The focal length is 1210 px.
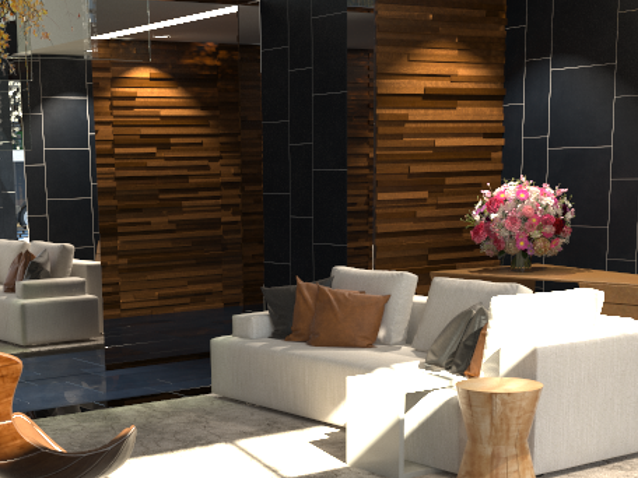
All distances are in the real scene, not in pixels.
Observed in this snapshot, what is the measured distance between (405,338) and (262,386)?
93cm

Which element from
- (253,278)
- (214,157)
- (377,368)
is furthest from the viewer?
(214,157)

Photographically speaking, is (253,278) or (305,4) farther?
(253,278)

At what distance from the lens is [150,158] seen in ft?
41.8

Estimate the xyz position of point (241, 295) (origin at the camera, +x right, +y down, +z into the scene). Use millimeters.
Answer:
(-868, 636, 13519)

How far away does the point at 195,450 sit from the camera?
647cm

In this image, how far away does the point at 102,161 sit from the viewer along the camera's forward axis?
12.4 m

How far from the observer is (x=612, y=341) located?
6.07m

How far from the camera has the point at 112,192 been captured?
40.9 ft

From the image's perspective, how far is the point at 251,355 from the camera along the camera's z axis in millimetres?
7604

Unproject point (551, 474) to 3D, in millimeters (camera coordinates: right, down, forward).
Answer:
(1141, 1157, 5934)

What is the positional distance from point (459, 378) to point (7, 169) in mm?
3958

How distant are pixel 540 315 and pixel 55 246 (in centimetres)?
415

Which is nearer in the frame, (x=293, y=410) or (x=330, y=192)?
(x=293, y=410)

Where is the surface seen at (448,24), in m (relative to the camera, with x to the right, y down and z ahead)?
(0.93, -1.54, 9.34)

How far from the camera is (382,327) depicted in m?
7.48

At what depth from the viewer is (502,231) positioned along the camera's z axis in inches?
338

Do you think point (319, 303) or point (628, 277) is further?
point (628, 277)

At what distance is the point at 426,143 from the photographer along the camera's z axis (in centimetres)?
924

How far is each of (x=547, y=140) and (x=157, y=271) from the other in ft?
16.2

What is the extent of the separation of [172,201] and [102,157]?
939 millimetres

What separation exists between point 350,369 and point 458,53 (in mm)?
3408

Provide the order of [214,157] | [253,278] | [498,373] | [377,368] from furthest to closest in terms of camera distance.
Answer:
[214,157]
[253,278]
[377,368]
[498,373]
